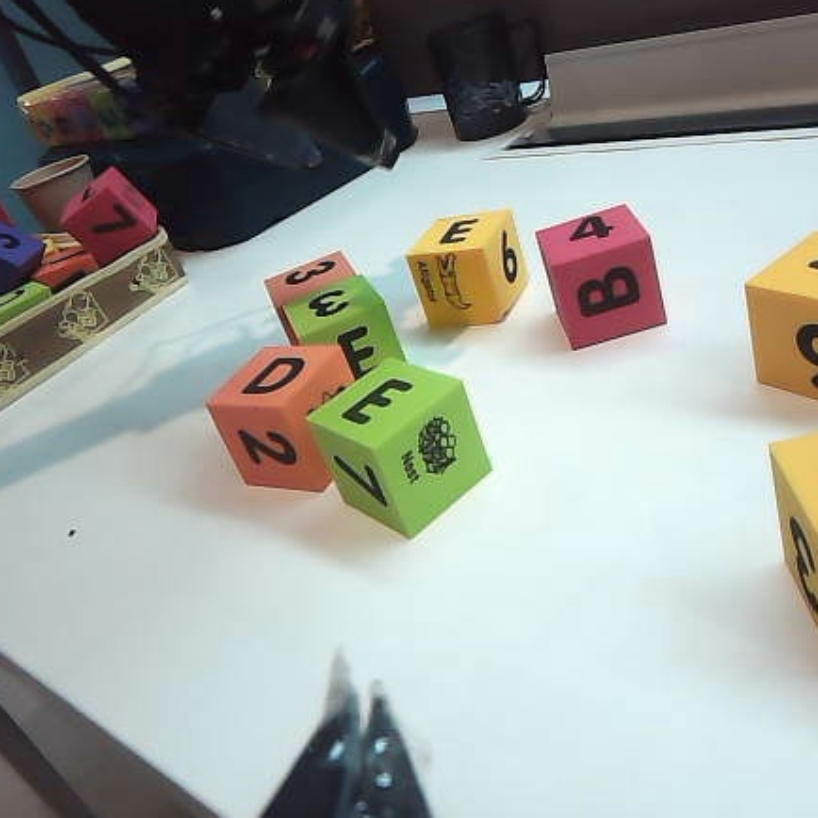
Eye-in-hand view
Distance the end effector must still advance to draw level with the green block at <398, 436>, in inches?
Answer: 8.5 inches
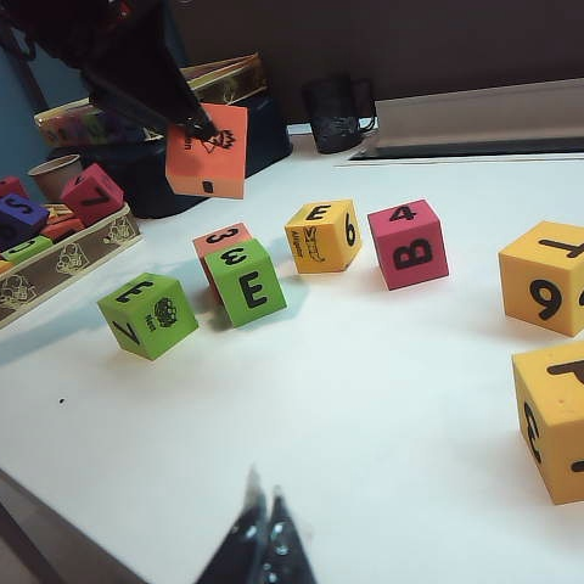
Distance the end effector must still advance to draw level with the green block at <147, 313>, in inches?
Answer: 12.0 inches
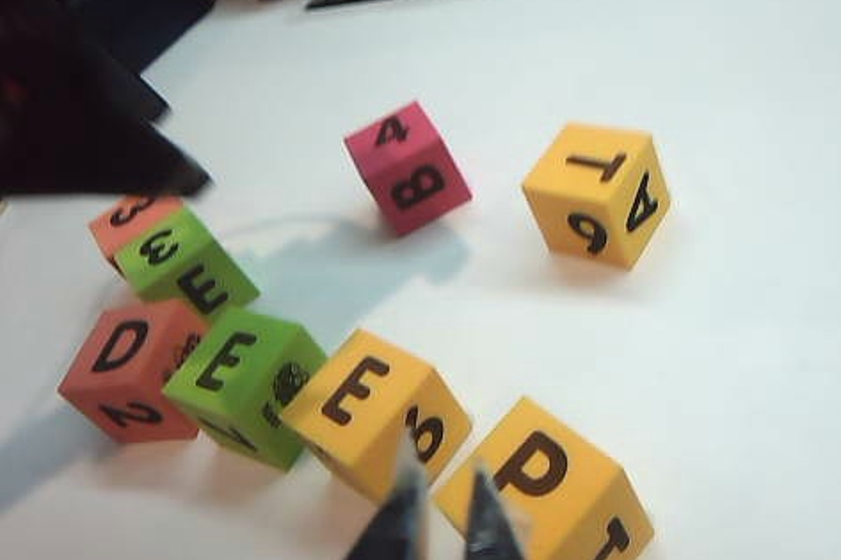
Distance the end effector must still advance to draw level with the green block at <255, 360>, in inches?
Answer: 8.1 inches
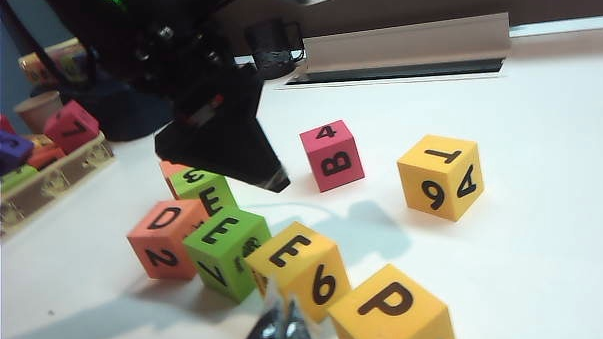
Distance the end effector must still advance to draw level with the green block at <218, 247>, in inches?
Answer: 7.6 inches
